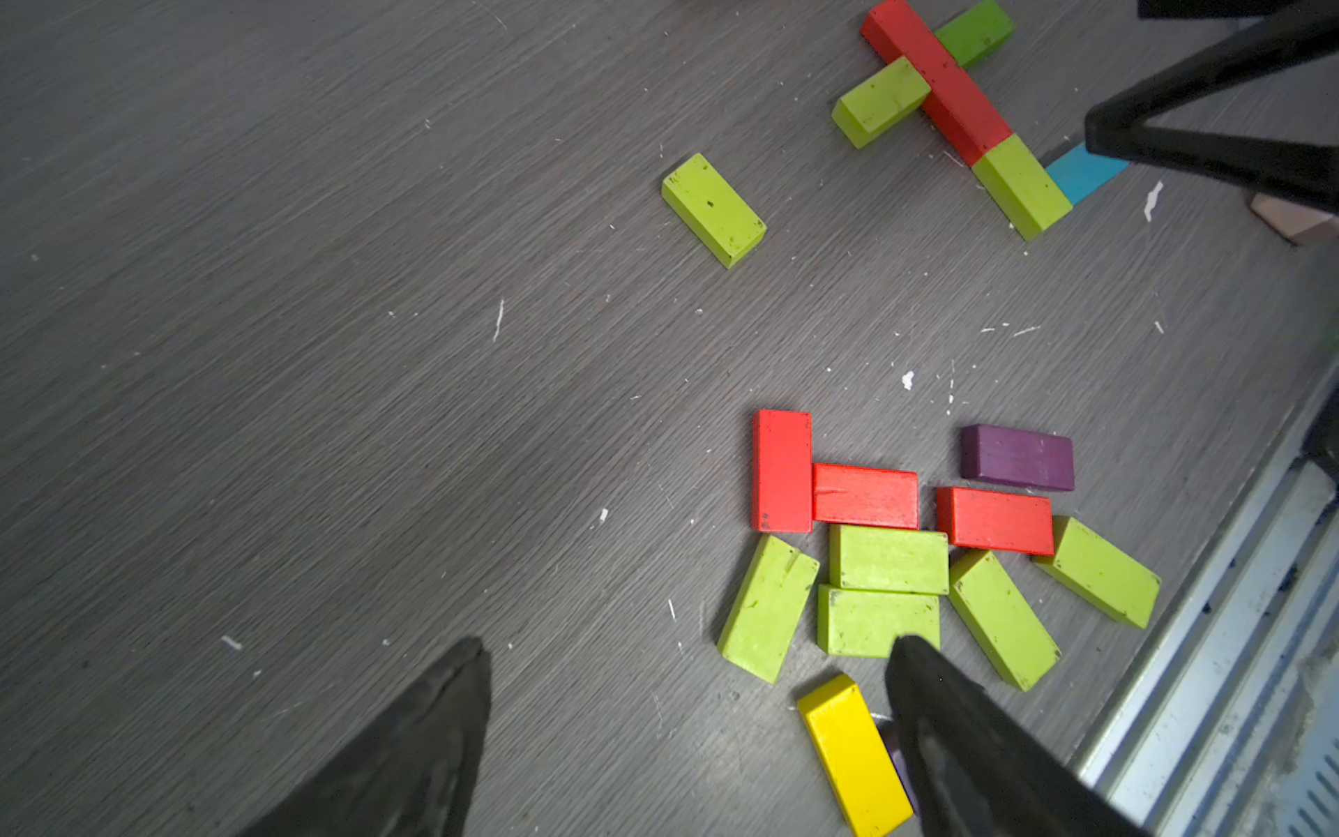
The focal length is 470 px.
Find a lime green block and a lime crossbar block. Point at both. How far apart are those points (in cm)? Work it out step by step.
Lime green block: at (1011, 635), depth ≈ 24.0 cm
Lime crossbar block: at (783, 570), depth ≈ 23.4 cm
Offset in the image plane ≈ 12.3 cm
Depth offset = 24.0 − 23.4 = 0.6 cm
Total distance = √(offset in the image plane² + depth offset²) = √(12.3² + 0.6²) = 12.3 cm
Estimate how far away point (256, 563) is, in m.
0.22
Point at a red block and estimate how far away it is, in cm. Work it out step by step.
Pixel: (858, 495)
Edges: (814, 492), (918, 501)
Apparent span = √((918 − 814)² + (501 − 492)²) = 104 px
Physical span ≈ 5.7 cm
Distance from the camera = focal length × physical span ÷ apparent span = 470 × 5.7 ÷ 104 = 25.8 cm
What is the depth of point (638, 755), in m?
0.23
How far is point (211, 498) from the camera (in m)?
0.23
